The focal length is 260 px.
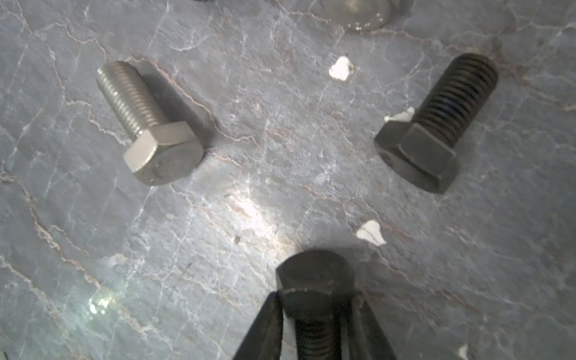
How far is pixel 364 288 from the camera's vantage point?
0.322ft

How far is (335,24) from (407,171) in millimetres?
61

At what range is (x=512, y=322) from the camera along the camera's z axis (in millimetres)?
85

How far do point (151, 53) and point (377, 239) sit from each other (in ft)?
0.402

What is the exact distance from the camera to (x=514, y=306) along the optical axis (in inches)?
3.33

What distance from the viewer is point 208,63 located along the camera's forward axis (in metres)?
0.112

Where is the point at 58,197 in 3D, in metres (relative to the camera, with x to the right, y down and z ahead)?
(-0.108, 0.007, 0.136)

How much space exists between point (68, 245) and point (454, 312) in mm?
169

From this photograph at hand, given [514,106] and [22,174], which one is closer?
[514,106]

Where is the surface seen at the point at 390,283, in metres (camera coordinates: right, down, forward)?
(0.038, 0.036, 0.096)

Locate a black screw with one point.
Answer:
(314,284)

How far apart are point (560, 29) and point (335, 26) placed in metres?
0.077

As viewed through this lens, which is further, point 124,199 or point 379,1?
point 124,199

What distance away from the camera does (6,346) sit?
0.148m

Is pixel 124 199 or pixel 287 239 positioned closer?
pixel 287 239

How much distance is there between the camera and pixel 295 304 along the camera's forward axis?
89mm

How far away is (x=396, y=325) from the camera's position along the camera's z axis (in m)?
0.096

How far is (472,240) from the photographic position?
3.42 inches
